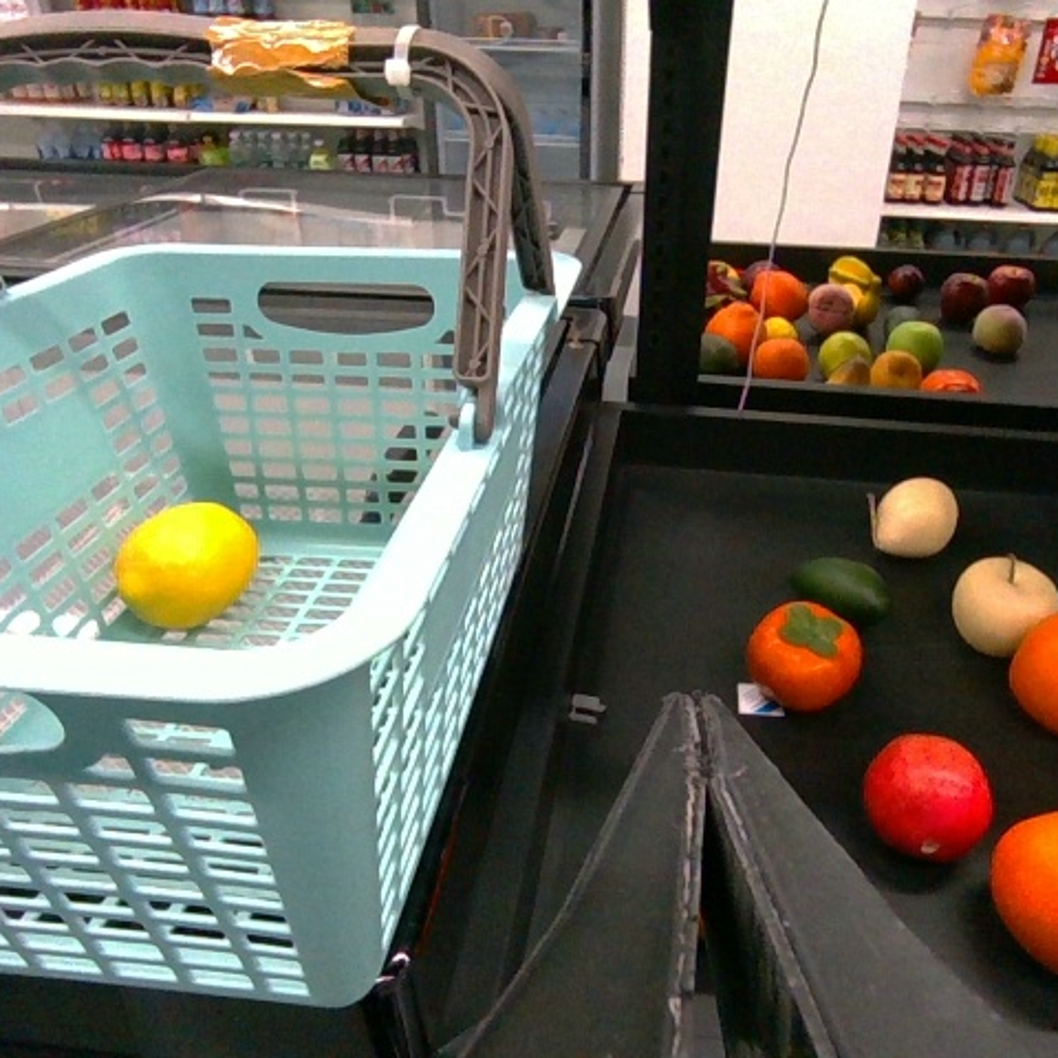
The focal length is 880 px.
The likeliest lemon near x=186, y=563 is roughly 2.9 inches across.
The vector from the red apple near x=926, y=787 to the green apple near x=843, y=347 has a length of 32.3 inches.
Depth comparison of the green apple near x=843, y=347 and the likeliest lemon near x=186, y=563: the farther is the green apple.
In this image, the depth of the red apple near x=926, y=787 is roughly 21.5 inches.
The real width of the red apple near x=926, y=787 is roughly 3.0 inches.
